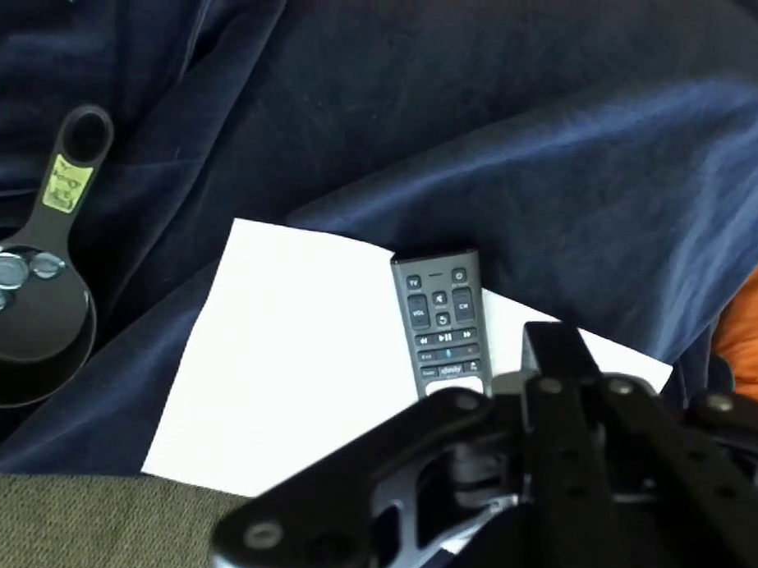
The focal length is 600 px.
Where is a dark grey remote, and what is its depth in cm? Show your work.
Pixel: (435, 280)
Opposite edges: (405, 327), (483, 319)
Span in the image = sqrt((483 - 405)**2 + (327 - 319)**2) = 78 px
Physical span ~ 4.6 cm
Distance = focal length * physical span / span in the image = 600 * 4.6 / 78 = 35.4 cm
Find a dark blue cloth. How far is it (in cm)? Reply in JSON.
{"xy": [577, 134], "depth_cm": 35.2}
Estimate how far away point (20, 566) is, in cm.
34.9
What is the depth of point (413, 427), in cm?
11.2
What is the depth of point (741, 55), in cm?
37.6
